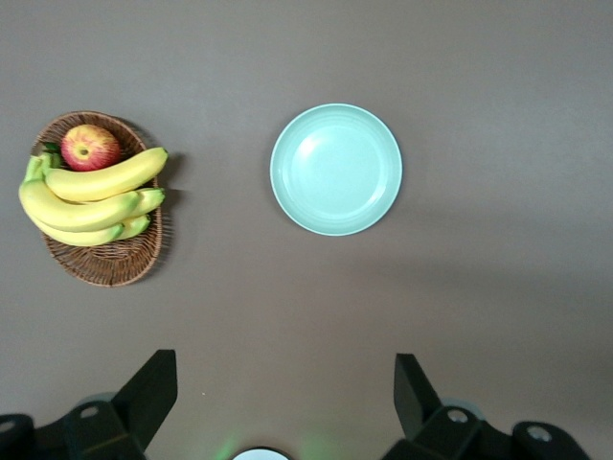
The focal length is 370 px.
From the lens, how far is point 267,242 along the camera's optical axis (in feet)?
2.024

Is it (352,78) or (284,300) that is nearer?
(352,78)

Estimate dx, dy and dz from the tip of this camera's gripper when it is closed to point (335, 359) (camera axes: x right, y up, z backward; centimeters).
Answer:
(5.7, -16.0, -49.1)

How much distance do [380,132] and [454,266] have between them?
25.0 cm

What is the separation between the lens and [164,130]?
0.587 meters

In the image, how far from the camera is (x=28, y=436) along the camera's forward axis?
3.84 inches

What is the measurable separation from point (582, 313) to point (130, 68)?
0.832 m

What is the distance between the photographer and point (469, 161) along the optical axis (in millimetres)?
574

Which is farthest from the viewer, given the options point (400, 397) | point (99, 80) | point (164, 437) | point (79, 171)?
point (164, 437)

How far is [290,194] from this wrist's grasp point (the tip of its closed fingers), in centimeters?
44.0

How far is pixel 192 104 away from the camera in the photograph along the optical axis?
1.892ft

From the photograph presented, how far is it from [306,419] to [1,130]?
716mm

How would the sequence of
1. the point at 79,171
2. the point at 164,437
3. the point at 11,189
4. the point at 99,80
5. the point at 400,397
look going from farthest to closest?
the point at 164,437, the point at 11,189, the point at 99,80, the point at 79,171, the point at 400,397

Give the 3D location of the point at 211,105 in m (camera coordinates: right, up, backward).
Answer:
(-0.153, 0.199, -0.576)

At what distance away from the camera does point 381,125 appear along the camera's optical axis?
546 mm

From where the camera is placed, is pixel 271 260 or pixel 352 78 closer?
pixel 352 78

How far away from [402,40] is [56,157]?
21.32 inches

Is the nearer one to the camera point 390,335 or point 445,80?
point 445,80

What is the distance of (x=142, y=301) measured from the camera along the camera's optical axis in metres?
0.651

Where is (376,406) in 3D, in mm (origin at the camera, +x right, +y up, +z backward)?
(122, -314, -671)

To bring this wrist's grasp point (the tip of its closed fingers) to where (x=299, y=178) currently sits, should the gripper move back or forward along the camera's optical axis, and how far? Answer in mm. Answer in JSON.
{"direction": "forward", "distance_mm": 421}

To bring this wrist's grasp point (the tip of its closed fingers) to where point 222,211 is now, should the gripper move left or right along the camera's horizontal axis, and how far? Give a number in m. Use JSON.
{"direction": "left", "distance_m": 0.132}

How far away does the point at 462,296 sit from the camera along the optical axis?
2.032ft

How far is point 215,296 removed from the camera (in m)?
0.642

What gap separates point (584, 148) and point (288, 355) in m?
0.581

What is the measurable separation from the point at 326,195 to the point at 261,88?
192mm

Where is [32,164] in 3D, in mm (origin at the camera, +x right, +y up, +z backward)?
(-408, 102, -540)
